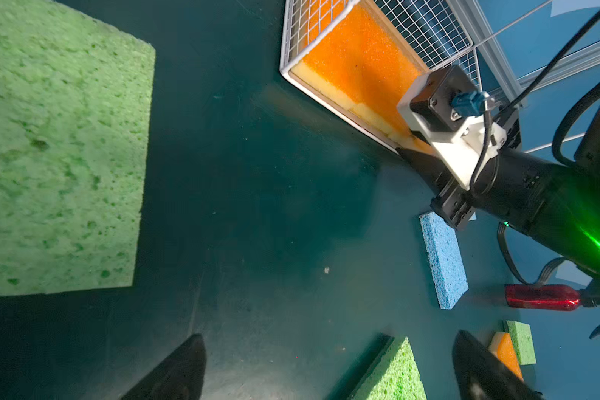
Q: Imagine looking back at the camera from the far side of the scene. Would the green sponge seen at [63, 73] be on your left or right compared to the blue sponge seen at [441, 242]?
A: Right
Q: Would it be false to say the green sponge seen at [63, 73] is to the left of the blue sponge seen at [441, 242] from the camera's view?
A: No
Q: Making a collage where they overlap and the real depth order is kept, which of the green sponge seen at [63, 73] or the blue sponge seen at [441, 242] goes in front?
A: The green sponge
